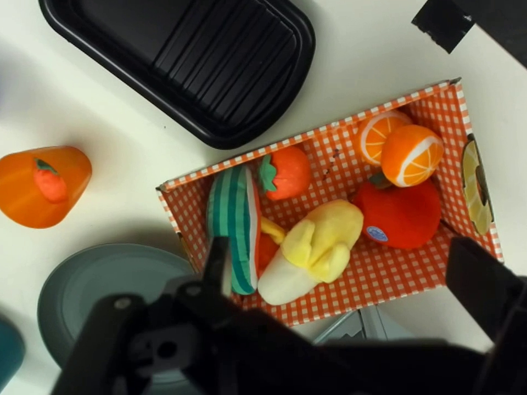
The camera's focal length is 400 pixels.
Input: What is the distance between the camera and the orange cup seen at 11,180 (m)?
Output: 0.411 metres from the camera.
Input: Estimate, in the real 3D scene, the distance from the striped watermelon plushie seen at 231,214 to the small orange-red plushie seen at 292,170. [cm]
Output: Estimated: 7.3 centimetres.
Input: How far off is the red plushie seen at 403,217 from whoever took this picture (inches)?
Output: Estimated at 14.5 inches.
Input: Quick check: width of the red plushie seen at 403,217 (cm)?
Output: Maybe 7.0 centimetres.
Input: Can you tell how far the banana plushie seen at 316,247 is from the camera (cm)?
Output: Approximately 37.3 centimetres.
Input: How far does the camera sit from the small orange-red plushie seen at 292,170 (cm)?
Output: 39.0 centimetres, roughly.
